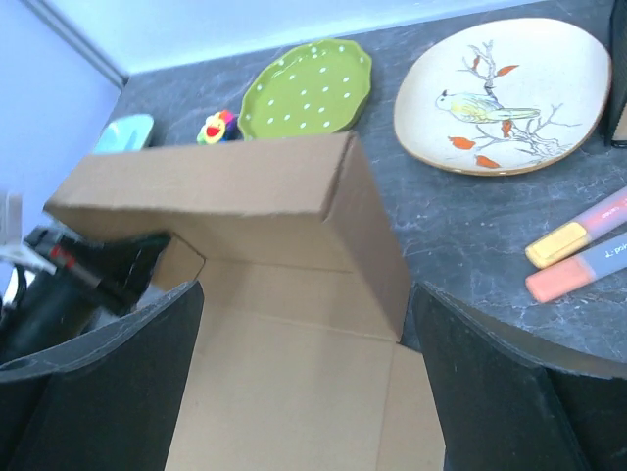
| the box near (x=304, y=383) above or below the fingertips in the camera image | below |
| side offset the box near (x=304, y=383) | left by 0.5cm |
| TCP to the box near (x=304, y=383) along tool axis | 4.9cm |
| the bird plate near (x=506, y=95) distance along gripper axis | 28.4cm |
